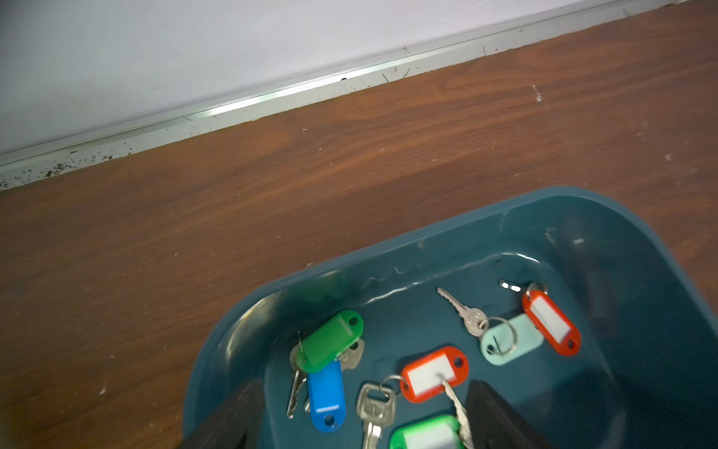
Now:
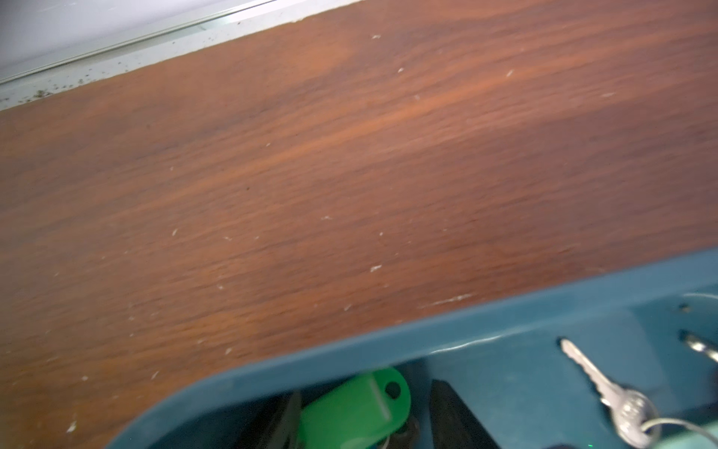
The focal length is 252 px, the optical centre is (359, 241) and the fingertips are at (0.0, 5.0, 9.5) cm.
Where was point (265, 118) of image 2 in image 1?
[236, 179]
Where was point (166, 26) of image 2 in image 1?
[161, 117]
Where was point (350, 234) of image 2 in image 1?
[293, 246]
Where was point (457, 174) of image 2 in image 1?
[355, 207]
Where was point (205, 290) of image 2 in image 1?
[199, 288]
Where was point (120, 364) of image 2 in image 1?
[138, 343]
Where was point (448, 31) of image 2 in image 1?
[347, 126]
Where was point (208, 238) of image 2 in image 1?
[200, 256]
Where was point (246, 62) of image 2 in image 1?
[222, 145]
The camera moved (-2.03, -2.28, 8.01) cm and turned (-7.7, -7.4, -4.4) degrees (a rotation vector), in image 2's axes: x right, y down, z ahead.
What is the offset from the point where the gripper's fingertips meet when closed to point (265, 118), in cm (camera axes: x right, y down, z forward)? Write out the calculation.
In image 1: (236, 179)
Lens distortion: small
Without the rotation = (236, 179) rotated by (7.7, 7.4, 4.4) degrees = (276, 138)
Parallax in y = 138 − 118 = 20 px
Pixels from centre = 138 − 241 = -103 px
Depth = (focal length × move down − pixels from centre × move ahead) ÷ parallax = (252 × (-2.28) − (-103) × 8.01) ÷ 20 = (-574.56 − (-825.03)) ÷ 20 = 250.47 ÷ 20 = 12.5 cm
Right of the camera ≈ -4.7 cm
Down from the camera ≈ -5.7 cm
From the fingertips = (right, down, depth) − fingertips = (-4.7, -5.7, 12.5) − (0.0, 5.0, 9.5) = (-4.7, -10.7, 3.0) cm
Between the fingers? no
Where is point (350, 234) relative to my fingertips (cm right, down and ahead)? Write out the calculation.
In image 1: (293, 246)
Lens distortion: small, but non-square pixels can throw off triangulation
Depth by eye ≈ 11.7 cm
Right of the camera = (x − centre x) × depth ÷ focal length = (350 − 359) × 11.7 ÷ 252 = -0.4 cm
Down from the camera = (y − centre y) × depth ÷ focal length = (234 − 241) × 11.7 ÷ 252 = -0.3 cm
From the fingertips = (right, down, depth) − fingertips = (-0.4, -0.3, 11.7) − (0.0, 5.0, 9.5) = (-0.4, -5.3, 2.2) cm
Between the fingers? no
